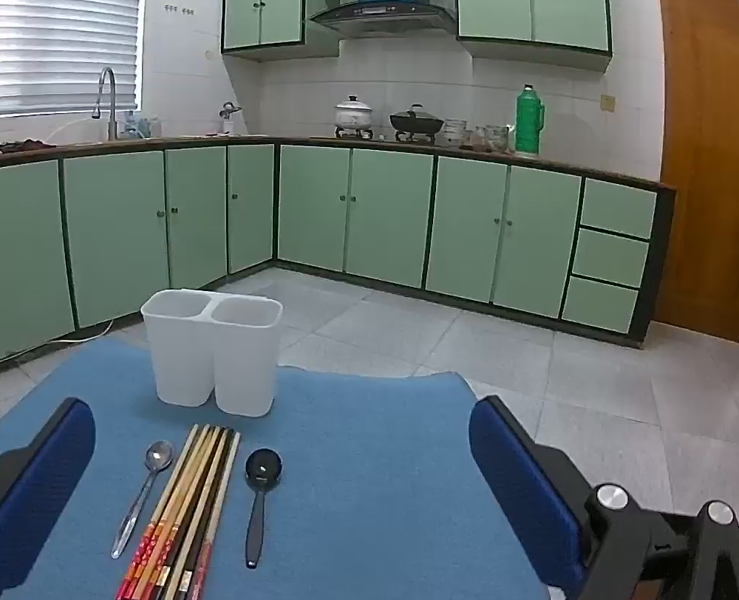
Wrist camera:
is the camera less than 560 mm away from the spot at pixel (200,470) Yes.
Please tell me the depth of the white two-compartment utensil holder at (212,356) as seen from the camera. [millimeters] ~470 mm.
Please tell me whether the black spoon at (260,494) or the grey tiled floor at (502,354) is farther from the camera. The grey tiled floor.
hey which is further back, the spot at pixel (671,287) or the metal spoon at (142,494) The spot at pixel (671,287).
When you look at this picture and think about how far things are from the camera, which would you say is nearer, the spot at pixel (162,561) or the blue mat at (355,532)? The spot at pixel (162,561).
Estimate the camera's range to the spot at pixel (447,415). [millimeters] ~546 mm.
